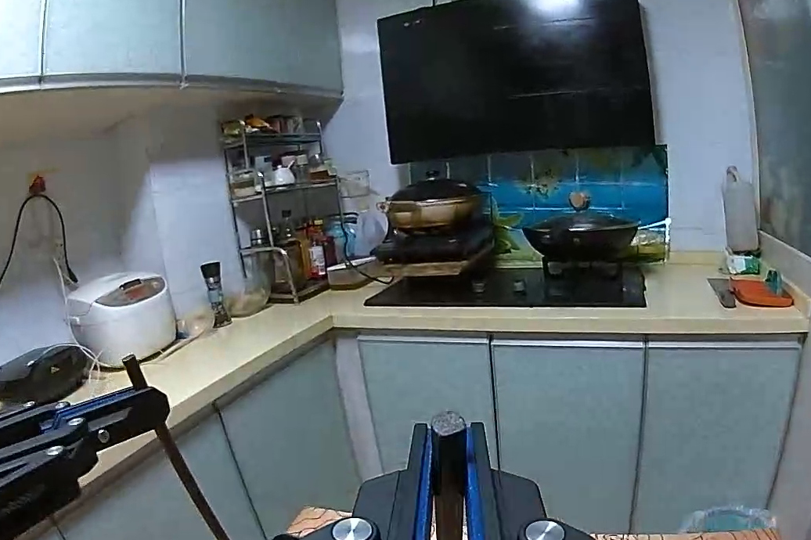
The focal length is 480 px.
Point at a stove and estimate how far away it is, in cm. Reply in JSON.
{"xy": [589, 284], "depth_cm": 126.1}
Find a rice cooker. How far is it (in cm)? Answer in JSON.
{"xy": [124, 312], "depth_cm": 95.3}
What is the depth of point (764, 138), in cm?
111.5
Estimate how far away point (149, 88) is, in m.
0.888
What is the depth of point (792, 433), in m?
0.901
